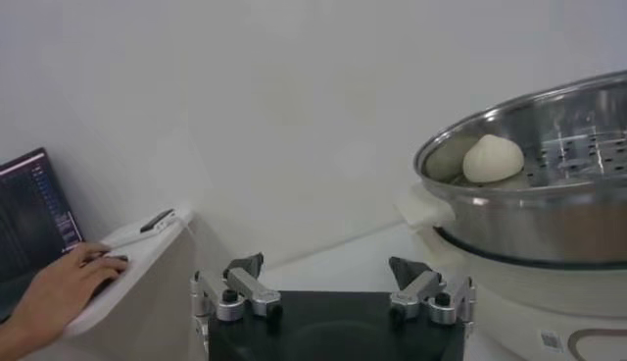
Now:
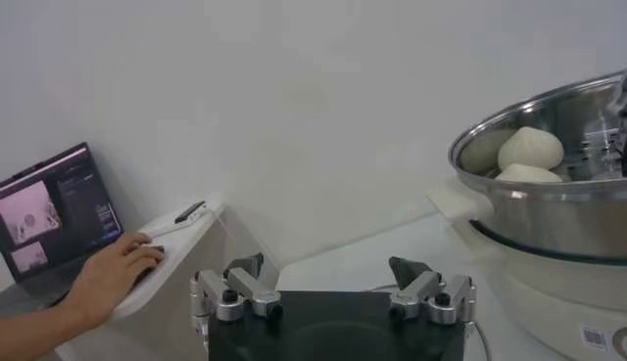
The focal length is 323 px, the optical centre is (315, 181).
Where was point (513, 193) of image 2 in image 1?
[475, 200]
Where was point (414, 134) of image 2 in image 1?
[385, 142]
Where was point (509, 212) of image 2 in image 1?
[471, 218]
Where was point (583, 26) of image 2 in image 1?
[540, 41]
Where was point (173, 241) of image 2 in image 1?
[138, 251]
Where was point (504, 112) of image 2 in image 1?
[467, 120]
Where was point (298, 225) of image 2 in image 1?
[270, 232]
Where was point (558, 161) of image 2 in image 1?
[519, 168]
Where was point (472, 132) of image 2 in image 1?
[437, 140]
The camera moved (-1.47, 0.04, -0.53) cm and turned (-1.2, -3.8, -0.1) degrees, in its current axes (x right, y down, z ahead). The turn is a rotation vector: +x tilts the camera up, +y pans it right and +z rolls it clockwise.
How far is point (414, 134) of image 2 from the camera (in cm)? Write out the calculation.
Same point in image 1: (385, 142)
Lens distortion: small
Corrected for the turn = (385, 142) rotated by (1.2, 3.8, 0.1) degrees = (408, 135)
Parallax in x = 408 - 414 = -6 px, too small to triangulate
Depth by eye ≈ 65.8 cm
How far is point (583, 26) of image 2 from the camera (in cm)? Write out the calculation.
Same point in image 1: (540, 41)
Lens distortion: small
Corrected for the turn = (540, 41) rotated by (1.2, 3.8, 0.1) degrees = (576, 26)
Parallax in x = 576 - 583 = -7 px, too small to triangulate
Depth by eye ≈ 56.1 cm
